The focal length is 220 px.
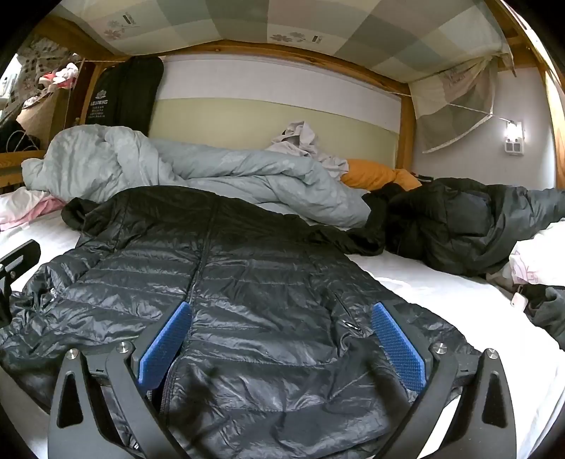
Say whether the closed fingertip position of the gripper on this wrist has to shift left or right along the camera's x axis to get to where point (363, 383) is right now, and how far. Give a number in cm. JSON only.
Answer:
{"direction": "right", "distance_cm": 5.9}

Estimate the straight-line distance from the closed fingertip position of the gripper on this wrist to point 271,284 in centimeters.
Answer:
15.9

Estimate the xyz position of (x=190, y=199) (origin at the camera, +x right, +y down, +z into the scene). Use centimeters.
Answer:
(-20.0, -8.5, 44.3)

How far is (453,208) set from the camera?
37.0 cm

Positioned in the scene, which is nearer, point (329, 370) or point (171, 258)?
point (329, 370)

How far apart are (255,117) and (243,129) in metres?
0.09

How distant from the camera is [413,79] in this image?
0.83 m

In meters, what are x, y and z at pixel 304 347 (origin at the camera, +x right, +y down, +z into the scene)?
(0.020, 0.098, 0.177)

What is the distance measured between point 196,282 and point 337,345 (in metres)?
0.18

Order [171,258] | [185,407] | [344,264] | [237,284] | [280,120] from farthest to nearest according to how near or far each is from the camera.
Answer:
1. [280,120]
2. [344,264]
3. [171,258]
4. [237,284]
5. [185,407]

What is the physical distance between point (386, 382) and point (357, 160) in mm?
1071

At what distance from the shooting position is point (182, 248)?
1.095 ft

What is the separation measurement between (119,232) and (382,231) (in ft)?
1.97

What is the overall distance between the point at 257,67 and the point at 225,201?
0.95 metres

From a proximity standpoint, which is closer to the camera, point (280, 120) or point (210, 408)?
point (210, 408)

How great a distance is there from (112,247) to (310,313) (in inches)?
13.75

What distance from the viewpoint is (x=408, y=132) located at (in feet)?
3.48

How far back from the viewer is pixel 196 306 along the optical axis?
21.0 cm

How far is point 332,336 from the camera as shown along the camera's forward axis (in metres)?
0.20

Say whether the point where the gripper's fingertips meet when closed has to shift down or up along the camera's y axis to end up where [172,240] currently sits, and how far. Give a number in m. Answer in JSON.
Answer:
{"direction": "up", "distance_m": 0.033}

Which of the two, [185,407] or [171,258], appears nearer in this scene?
[185,407]

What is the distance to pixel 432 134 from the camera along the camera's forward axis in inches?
32.41

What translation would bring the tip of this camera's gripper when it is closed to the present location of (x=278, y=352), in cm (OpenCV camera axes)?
(-0.4, 6.0, 3.7)

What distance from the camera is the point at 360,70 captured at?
917 mm

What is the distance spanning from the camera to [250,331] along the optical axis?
7.38 inches

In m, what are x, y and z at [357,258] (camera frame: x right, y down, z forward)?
(0.170, 0.046, 0.468)

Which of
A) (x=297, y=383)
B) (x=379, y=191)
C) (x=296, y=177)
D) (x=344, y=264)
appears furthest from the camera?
(x=379, y=191)
